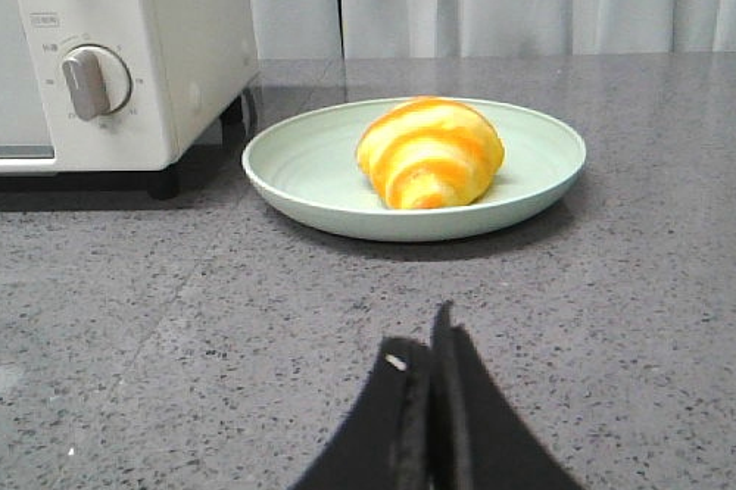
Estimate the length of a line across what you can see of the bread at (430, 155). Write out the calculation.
Physical span ≈ 7.4 cm
Edges: (377, 191), (486, 119)
Span in pixels = √((486 − 377)² + (191 − 119)²) = 131 px
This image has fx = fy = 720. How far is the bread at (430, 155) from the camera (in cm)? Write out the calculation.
Distance = focal length × physical span ÷ span in pixels = 720 × 7.4 ÷ 131 = 40.7 cm
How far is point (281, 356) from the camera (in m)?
0.28
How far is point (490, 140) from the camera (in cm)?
40.4
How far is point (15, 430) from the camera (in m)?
0.25
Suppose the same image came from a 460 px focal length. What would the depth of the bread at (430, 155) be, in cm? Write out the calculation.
Distance = focal length × physical span ÷ span in pixels = 460 × 7.4 ÷ 131 = 26.0 cm
